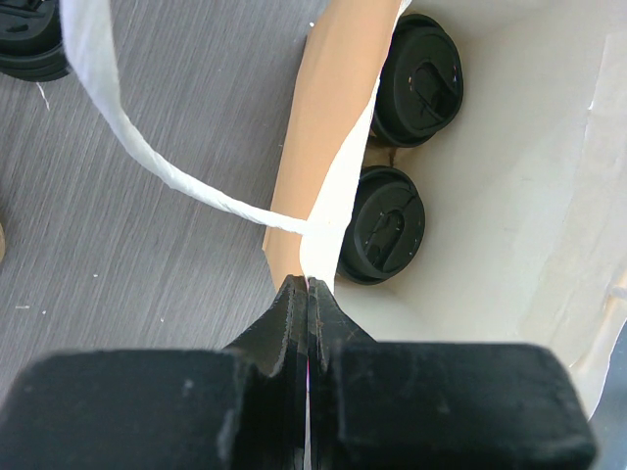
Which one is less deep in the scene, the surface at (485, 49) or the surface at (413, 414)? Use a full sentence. Comparing how far the surface at (485, 49) and the surface at (413, 414) are from the camera, the nearer is the surface at (413, 414).
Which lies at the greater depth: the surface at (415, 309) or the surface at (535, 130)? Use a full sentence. Comparing the surface at (415, 309) with the surface at (535, 130), the object at greater depth is the surface at (415, 309).
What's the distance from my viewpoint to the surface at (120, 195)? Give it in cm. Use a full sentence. The distance between the lens and the surface at (120, 195) is 34.3 centimeters.
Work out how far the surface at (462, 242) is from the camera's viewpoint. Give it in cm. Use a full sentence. The distance from the camera to the surface at (462, 242) is 25.8 centimeters.
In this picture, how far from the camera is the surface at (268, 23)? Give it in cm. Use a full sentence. The camera's distance to the surface at (268, 23) comes out to 34.6 centimeters.
